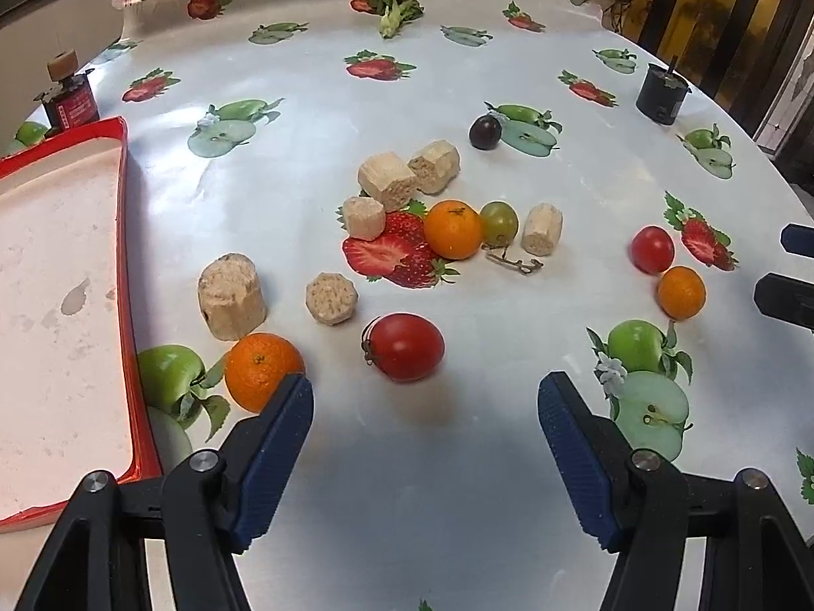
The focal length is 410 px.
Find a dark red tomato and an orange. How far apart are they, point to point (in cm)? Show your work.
Dark red tomato: at (403, 345), depth ≈ 17.2 cm
Orange: at (260, 359), depth ≈ 15.3 cm
Gap across the image ≈ 5.8 cm
Depth gap = 17.2 − 15.3 = 1.9 cm
Straight-line distance = √(gap across the image² + depth gap²) = √(5.8² + 1.9²) = 6.1 cm
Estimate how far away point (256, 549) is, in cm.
12.9
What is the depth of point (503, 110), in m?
0.368
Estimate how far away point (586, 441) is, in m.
0.082
